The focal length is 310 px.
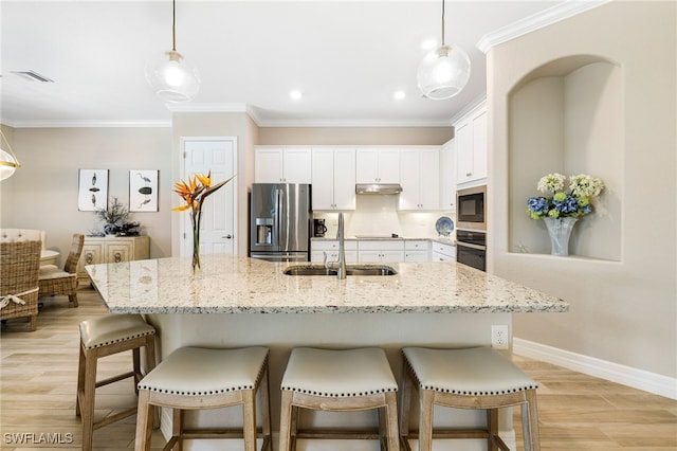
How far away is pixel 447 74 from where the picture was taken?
1.63m

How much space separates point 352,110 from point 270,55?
66.7 inches

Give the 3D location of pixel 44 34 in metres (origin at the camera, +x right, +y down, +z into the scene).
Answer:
(-2.52, -1.64, 2.65)

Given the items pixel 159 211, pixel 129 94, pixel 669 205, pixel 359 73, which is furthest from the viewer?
pixel 159 211

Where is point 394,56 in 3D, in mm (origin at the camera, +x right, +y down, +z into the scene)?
(537, -1630, 2986)

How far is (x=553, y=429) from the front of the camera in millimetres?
1775

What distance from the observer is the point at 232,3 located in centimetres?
227

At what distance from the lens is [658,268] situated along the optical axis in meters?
2.11

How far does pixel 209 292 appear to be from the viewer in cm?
138

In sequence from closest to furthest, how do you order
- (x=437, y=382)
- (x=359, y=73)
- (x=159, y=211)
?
(x=437, y=382) → (x=359, y=73) → (x=159, y=211)

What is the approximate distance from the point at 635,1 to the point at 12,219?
320 inches

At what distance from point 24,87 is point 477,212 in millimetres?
5460

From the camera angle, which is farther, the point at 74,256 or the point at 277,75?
the point at 74,256

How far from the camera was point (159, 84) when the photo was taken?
1.75 metres

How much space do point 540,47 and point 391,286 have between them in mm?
2476

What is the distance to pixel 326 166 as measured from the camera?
4.62 metres

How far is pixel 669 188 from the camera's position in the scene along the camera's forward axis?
208cm

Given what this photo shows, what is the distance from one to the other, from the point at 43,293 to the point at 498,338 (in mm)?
4959

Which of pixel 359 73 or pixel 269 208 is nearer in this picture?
pixel 359 73

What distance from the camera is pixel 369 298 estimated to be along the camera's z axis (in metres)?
1.28

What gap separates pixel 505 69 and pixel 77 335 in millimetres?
4857

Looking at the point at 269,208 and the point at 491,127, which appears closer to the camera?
the point at 491,127

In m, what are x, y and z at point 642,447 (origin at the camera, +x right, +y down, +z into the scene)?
(1.61, 1.17, 1.64)
